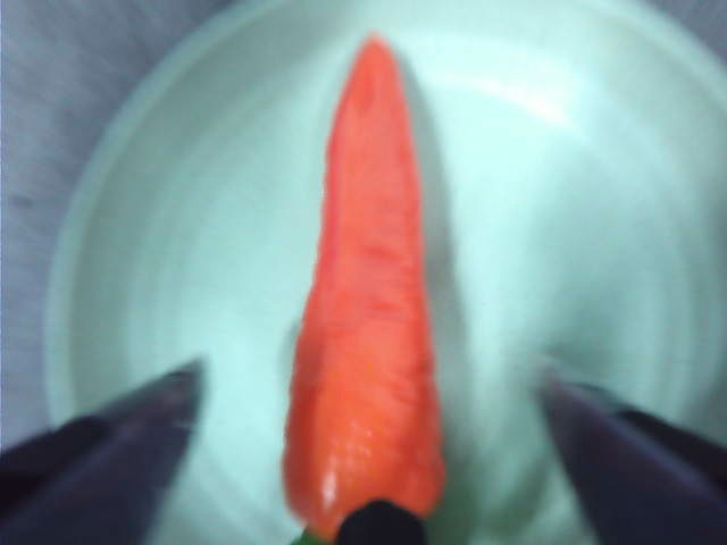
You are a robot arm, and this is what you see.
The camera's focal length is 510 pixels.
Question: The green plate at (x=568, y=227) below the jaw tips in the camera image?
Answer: No.

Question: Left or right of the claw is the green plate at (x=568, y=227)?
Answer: Going by the photo, right.

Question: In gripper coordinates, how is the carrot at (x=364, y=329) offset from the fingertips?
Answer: Shift 0.1 in to the left, 0.6 in up and 0.2 in back.

